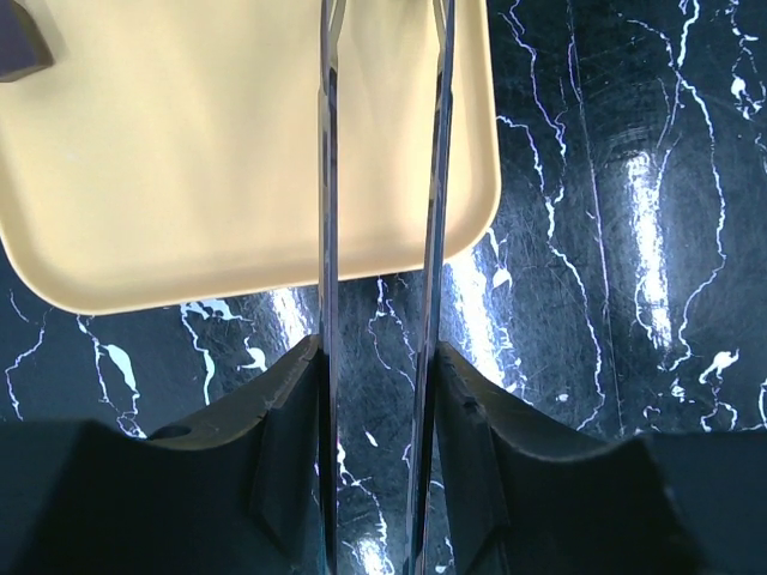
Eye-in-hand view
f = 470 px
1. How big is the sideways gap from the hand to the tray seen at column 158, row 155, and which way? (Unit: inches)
left 3.9in
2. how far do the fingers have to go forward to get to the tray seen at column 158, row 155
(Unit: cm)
9.7cm
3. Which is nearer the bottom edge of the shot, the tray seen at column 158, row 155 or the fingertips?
the fingertips
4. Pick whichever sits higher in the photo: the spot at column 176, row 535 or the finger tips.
the finger tips
